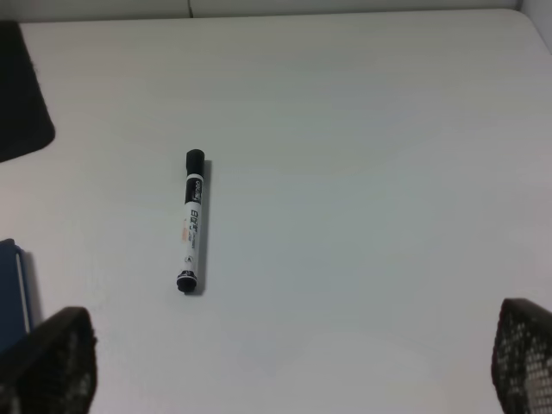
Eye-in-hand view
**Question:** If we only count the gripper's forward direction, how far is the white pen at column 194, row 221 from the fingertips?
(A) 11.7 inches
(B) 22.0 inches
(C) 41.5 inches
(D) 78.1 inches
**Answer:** (A) 11.7 inches

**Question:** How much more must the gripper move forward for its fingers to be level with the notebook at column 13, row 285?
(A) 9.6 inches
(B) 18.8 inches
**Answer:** (A) 9.6 inches

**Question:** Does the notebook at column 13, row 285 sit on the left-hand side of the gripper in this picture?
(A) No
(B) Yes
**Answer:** (B) Yes

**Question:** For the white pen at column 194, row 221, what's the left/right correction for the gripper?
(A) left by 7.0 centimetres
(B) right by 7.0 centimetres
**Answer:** (A) left by 7.0 centimetres

